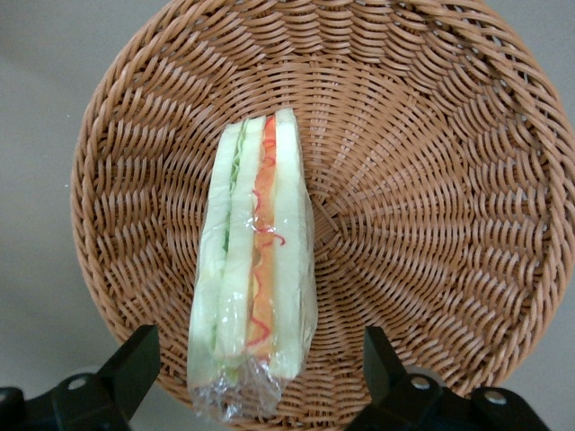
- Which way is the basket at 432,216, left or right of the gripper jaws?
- right
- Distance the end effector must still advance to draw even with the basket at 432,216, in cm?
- around 7.4 cm
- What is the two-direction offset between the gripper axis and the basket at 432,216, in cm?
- right by 10.7 cm; up by 4.3 cm
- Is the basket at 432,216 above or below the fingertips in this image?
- above
